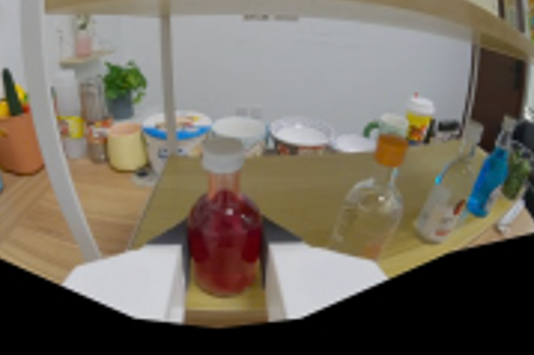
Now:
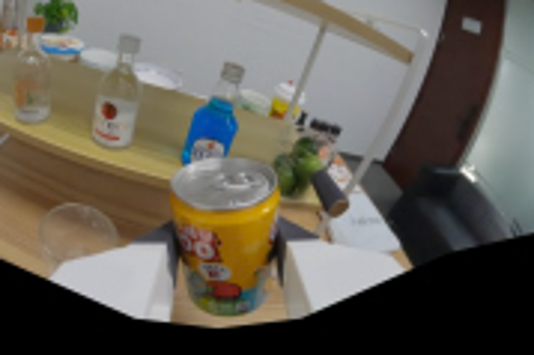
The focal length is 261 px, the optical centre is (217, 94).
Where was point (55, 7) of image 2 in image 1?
[118, 77]
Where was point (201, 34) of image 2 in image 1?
[270, 64]
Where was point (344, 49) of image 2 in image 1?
[403, 37]
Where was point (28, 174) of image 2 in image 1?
hidden
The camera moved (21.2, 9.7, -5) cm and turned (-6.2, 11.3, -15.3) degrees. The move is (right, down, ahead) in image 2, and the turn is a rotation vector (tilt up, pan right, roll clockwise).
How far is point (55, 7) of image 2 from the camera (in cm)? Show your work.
In image 1: (118, 77)
Lens distortion: too large to triangulate
Estimated depth ≈ 116.1 cm
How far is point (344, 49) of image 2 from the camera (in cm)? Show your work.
In image 1: (403, 37)
Lens distortion: too large to triangulate
Estimated depth ≈ 207.4 cm
